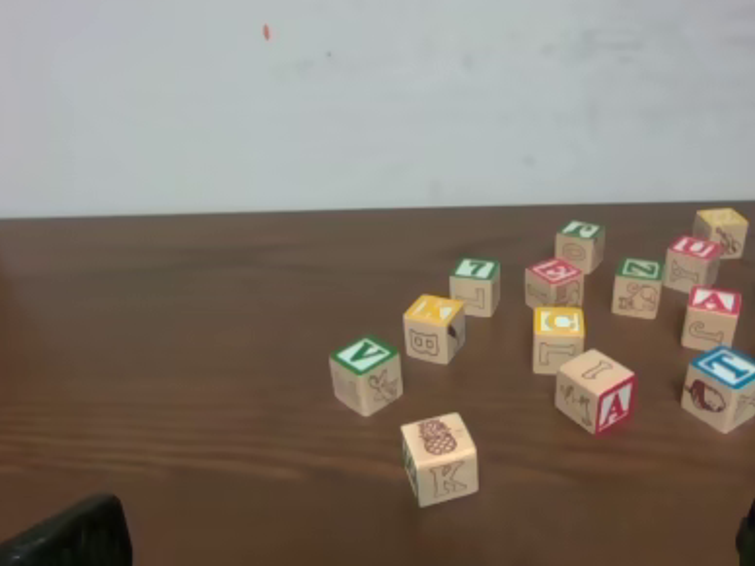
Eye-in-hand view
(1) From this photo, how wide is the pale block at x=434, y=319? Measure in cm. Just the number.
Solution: 3.7
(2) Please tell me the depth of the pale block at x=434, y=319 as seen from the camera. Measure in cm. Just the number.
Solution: 39.1
